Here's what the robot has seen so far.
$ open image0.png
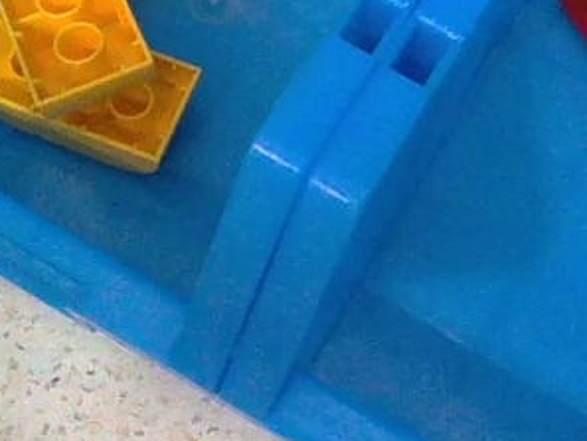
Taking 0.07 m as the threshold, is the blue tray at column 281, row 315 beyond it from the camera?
yes
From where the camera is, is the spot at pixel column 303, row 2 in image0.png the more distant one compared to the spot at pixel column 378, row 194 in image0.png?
yes
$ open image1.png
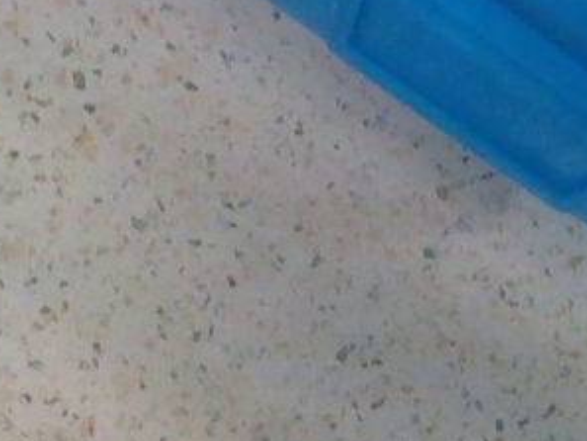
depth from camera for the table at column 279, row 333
about 0.200 m
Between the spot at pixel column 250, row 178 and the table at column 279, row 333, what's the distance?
about 0.041 m
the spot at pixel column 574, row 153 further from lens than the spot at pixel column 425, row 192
no
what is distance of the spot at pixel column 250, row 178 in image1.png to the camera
about 0.207 m
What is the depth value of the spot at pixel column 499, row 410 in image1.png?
about 0.205 m
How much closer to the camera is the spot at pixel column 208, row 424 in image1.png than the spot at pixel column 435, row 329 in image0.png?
0.041 m
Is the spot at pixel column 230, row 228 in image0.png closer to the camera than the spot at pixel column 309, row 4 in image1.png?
yes
